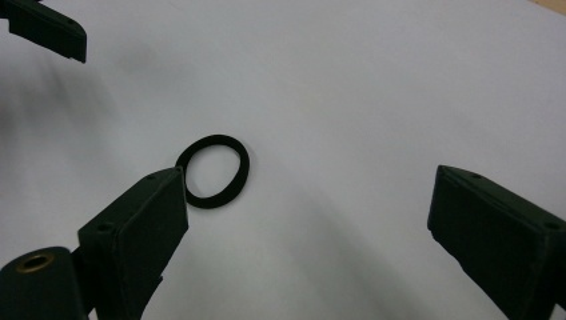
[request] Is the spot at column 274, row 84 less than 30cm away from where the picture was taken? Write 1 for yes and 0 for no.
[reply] 1
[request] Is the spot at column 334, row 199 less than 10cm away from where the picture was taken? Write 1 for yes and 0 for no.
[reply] 0
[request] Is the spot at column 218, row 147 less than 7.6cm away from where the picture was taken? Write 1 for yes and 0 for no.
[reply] 0
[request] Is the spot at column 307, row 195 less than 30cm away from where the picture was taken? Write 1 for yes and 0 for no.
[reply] 1
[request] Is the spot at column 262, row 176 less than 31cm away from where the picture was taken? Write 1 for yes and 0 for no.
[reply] 1
